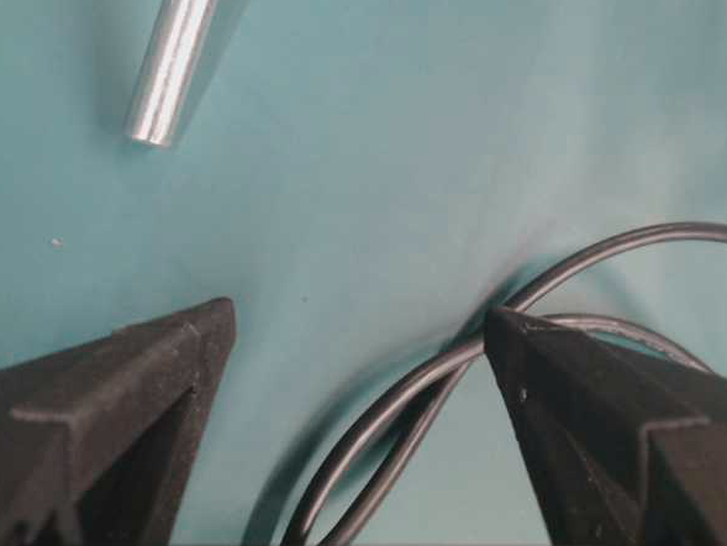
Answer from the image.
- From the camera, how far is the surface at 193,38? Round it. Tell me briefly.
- From where the picture was taken, the surface at 193,38 is about 0.17 metres away.
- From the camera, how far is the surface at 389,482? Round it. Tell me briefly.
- From where the picture was taken, the surface at 389,482 is about 0.18 metres away.
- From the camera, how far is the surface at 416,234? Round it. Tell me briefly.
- From where the picture was taken, the surface at 416,234 is about 0.21 metres away.
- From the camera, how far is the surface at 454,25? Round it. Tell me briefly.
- From where the picture was taken, the surface at 454,25 is about 0.23 metres away.
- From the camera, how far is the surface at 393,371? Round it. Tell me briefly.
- From where the picture was taken, the surface at 393,371 is about 0.20 metres away.
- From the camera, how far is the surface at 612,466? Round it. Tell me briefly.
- From where the picture was taken, the surface at 612,466 is about 0.11 metres away.
